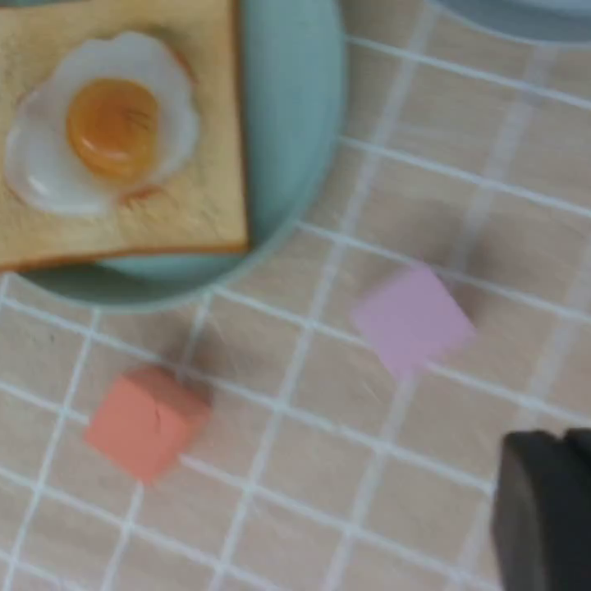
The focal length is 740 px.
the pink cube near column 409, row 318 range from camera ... 11.0 inches.
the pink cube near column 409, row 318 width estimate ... 1.4 inches.
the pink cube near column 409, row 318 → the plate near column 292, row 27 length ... 5.1 inches.
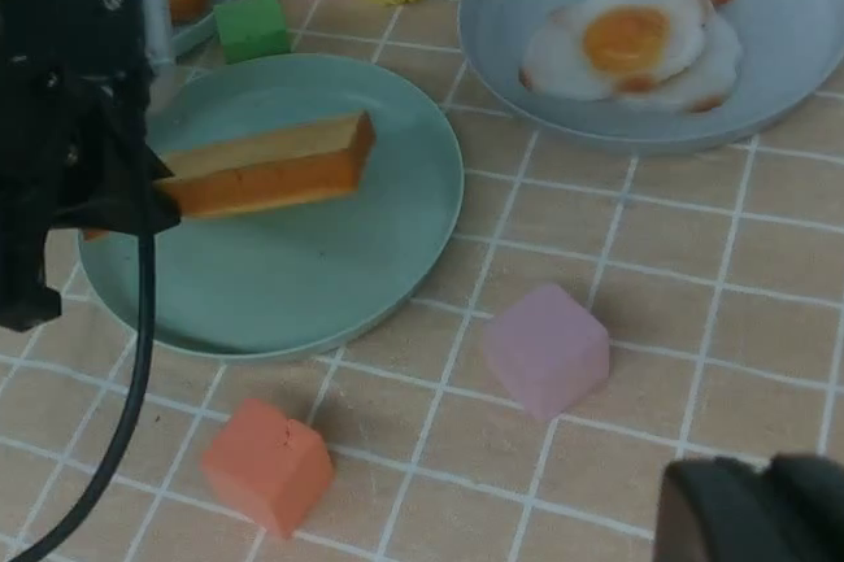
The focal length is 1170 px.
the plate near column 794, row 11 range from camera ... 22.8 inches.
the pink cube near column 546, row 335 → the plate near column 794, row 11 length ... 9.6 inches.
